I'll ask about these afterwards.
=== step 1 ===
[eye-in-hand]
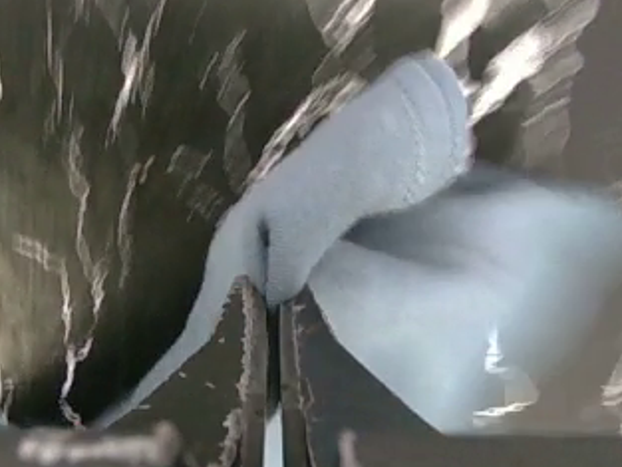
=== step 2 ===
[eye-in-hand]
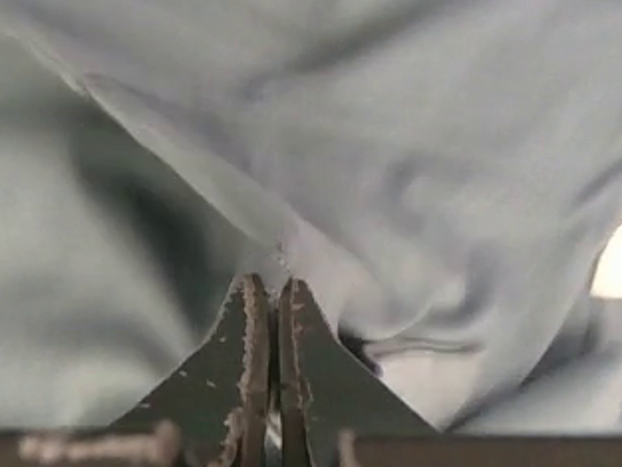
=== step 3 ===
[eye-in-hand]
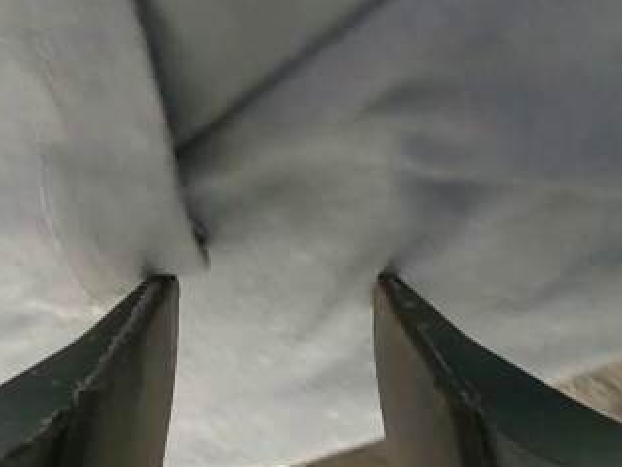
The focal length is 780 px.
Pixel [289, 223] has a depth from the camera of 143 millimetres.
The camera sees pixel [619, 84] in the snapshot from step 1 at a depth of 345 millimetres.
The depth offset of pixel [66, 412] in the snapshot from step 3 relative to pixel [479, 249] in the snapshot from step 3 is -56 millimetres.
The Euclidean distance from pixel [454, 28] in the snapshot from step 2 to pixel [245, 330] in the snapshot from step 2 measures 202 millimetres.
